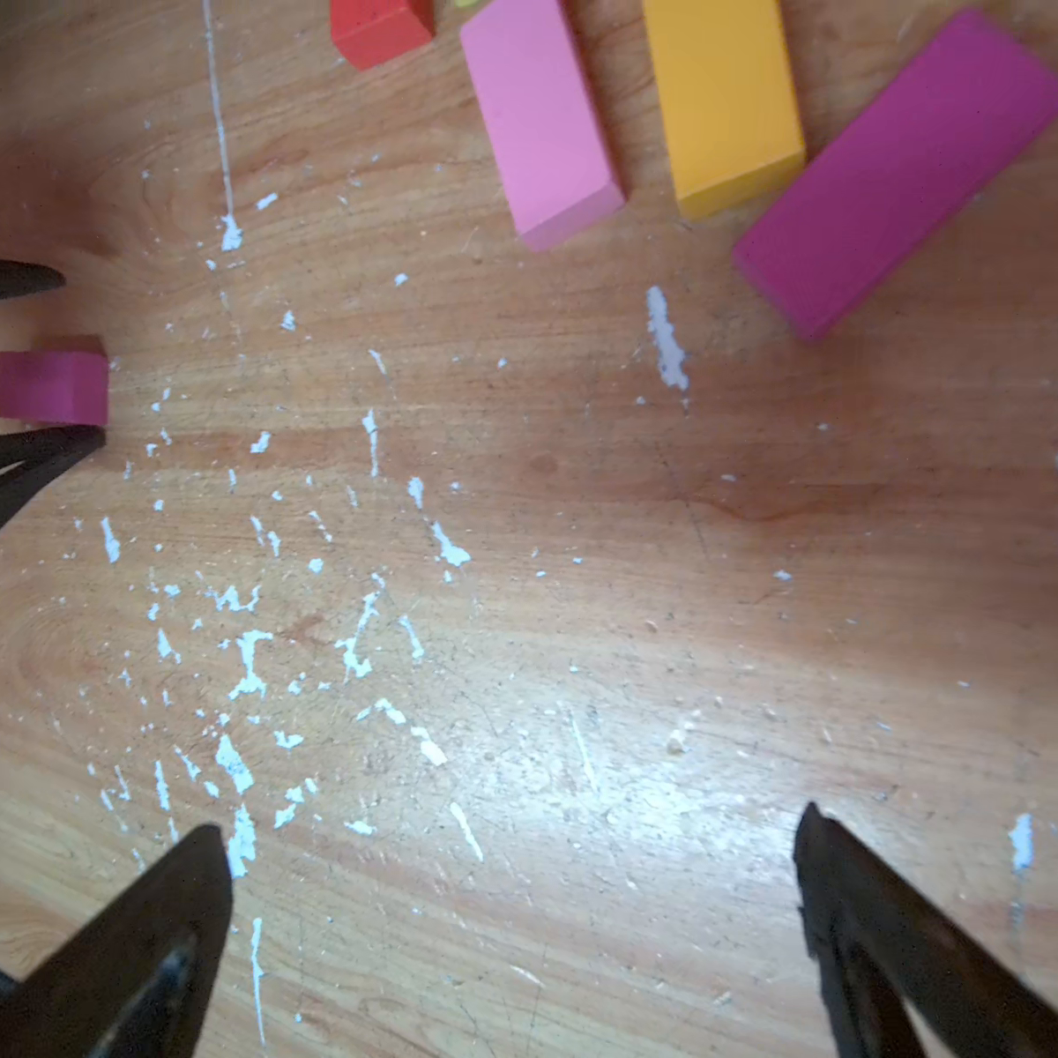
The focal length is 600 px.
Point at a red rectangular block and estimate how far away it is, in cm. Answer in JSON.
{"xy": [382, 41], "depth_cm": 19.3}
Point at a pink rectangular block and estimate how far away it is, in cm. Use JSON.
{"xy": [52, 383], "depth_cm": 25.9}
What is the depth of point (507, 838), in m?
0.193
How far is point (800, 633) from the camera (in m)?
0.155
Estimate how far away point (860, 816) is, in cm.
15.1
